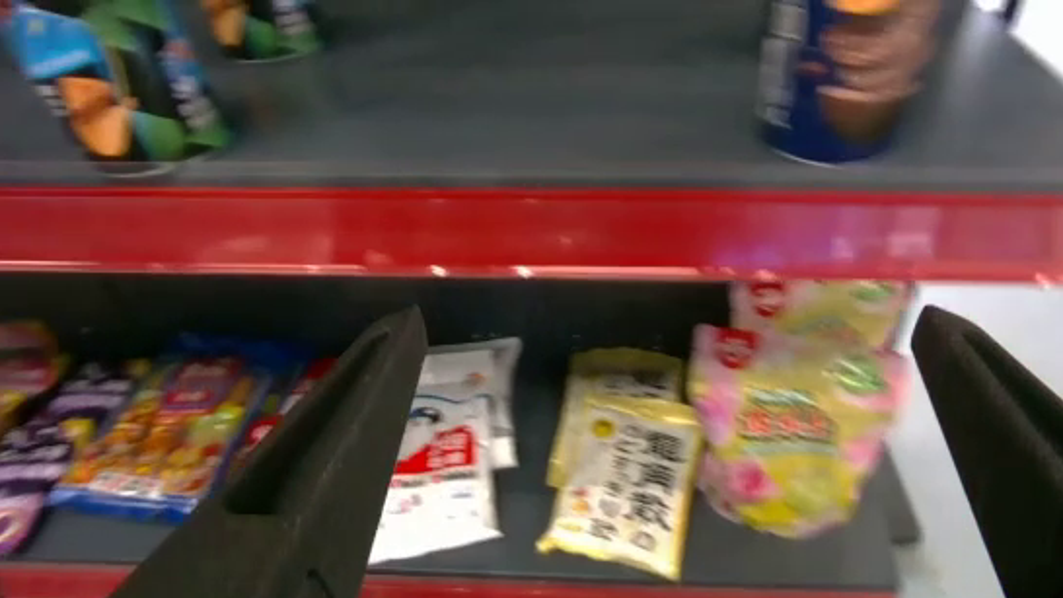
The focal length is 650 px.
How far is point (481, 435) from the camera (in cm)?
66.6
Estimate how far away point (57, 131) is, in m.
0.349
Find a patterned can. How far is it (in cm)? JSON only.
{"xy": [845, 47], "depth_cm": 25.8}
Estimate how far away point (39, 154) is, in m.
0.324
